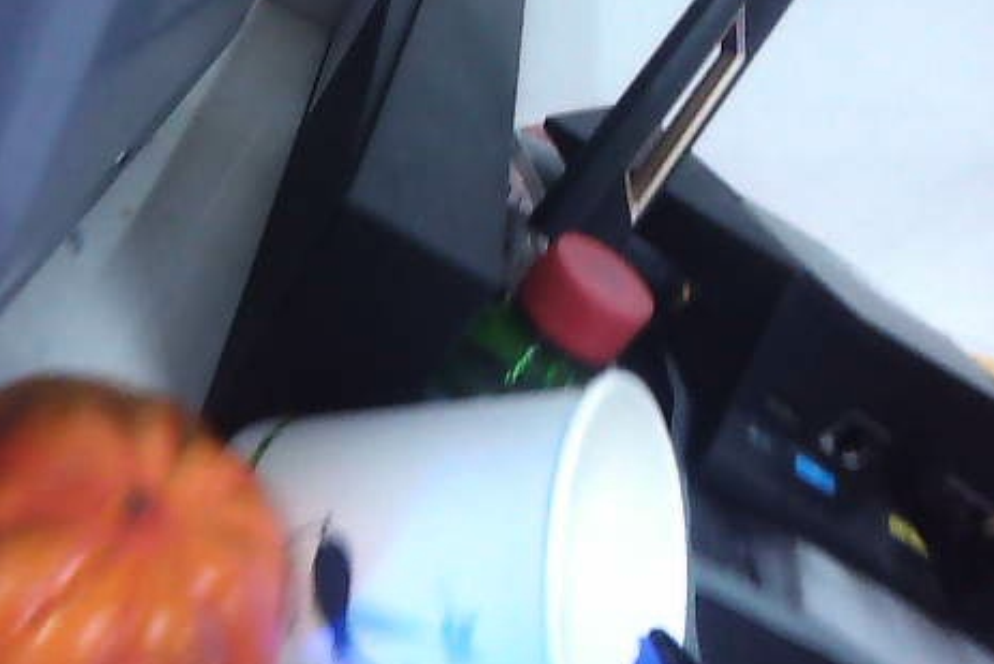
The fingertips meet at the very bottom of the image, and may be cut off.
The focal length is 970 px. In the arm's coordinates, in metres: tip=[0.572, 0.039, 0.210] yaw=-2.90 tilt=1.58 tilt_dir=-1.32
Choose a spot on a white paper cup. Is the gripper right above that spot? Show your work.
White paper cup: at (492, 568)
Spot straight below the gripper: below the image
Offset right in the image ≈ 0.048 m
Offset up in the image ≈ 0.050 m
Image right, in the arm's axes = (cos(yaw), sin(yaw)) = (cos(-2.90), sin(-2.90)) = (-0.971, -0.239)
Image up, in the arm's axes = (-sin(yaw), cos(yaw)) = (0.239, -0.971)
Move = offset right * image right + offset up * image up = 0.048 * (-0.971, -0.239) + 0.050 * (0.239, -0.971) = (-0.035, -0.060) m
Target = tip + move = (0.572, 0.039) + (-0.035, -0.060) = (0.537, -0.021) m
Length of the move = sqrt((-0.035)^2 + (-0.060)^2) = 0.069 m
Lined up (within 0.02 m)? 0.069 >= 0.02, so no
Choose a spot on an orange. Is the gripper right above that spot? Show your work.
Orange: at (65, 576)
Spot straight below the gripper: below the image
Offset right in the image ≈ -0.015 m
Offset up in the image ≈ 0.031 m
Image right, in the arm's axes = (cos(yaw), sin(yaw)) = (cos(-2.90), sin(-2.90)) = (-0.971, -0.239)
Image up, in the arm's axes = (-sin(yaw), cos(yaw)) = (0.239, -0.971)
Move = offset right * image right + offset up * image up = -0.015 * (-0.971, -0.239) + 0.031 * (0.239, -0.971) = (0.022, -0.027) m
Target = tip + move = (0.572, 0.039) + (0.022, -0.027) = (0.594, 0.012) m
Length of the move = sqrt(0.022^2 + (-0.027)^2) = 0.035 m
Lined up (within 0.02 m)? 0.035 >= 0.02, so no
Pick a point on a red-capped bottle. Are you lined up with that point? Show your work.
Red-capped bottle: at (589, 295)
Spot straight below the gripper: below the image
Offset right in the image ≈ 0.071 m
Offset up in the image ≈ 0.124 m
Image right, in the arm's axes = (cos(yaw), sin(yaw)) = (cos(-2.90), sin(-2.90)) = (-0.971, -0.239)
Image up, in the arm's axes = (-sin(yaw), cos(yaw)) = (0.239, -0.971)
Move = offset right * image right + offset up * image up = 0.071 * (-0.971, -0.239) + 0.124 * (0.239, -0.971) = (-0.039, -0.137) m
Target = tip + move = (0.572, 0.039) + (-0.039, -0.137) = (0.533, -0.098) m
Length of the move = sqrt((-0.039)^2 + (-0.137)^2) = 0.142 m
Lined up (within 0.02 m)? 0.142 >= 0.02, so no
